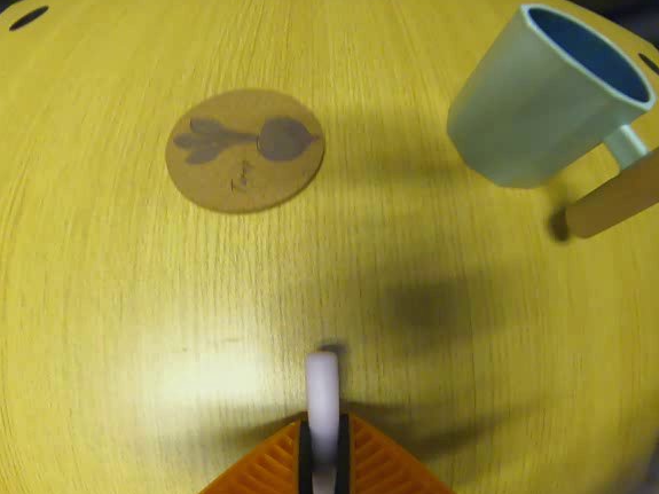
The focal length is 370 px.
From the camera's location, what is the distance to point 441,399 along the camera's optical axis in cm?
16.8

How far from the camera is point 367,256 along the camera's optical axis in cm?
18.5

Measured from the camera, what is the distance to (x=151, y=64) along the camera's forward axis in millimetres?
205

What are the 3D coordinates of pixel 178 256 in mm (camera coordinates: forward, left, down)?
(171, 75, 4)

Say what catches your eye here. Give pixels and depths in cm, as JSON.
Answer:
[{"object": "toothbrush", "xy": [322, 397], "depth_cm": 13.3}, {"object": "cup", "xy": [547, 99], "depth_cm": 13.1}, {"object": "desk", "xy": [54, 316], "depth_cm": 14.9}, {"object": "coaster", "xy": [244, 150], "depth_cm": 19.1}]

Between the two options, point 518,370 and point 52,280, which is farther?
point 518,370

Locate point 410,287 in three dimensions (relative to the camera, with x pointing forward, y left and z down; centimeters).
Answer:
(18.4, -4.2, 2.3)

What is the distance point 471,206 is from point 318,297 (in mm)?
108

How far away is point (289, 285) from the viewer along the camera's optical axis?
17.5 centimetres

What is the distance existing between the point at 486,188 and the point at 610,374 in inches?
6.95

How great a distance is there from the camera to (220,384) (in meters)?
0.16

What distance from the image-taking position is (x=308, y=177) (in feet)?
0.63

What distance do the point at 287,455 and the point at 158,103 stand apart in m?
0.22

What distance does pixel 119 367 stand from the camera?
150 millimetres

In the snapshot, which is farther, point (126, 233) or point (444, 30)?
point (444, 30)

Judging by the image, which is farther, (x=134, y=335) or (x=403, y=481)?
(x=134, y=335)

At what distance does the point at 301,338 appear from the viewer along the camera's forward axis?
168 millimetres

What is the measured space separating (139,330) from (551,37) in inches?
10.90
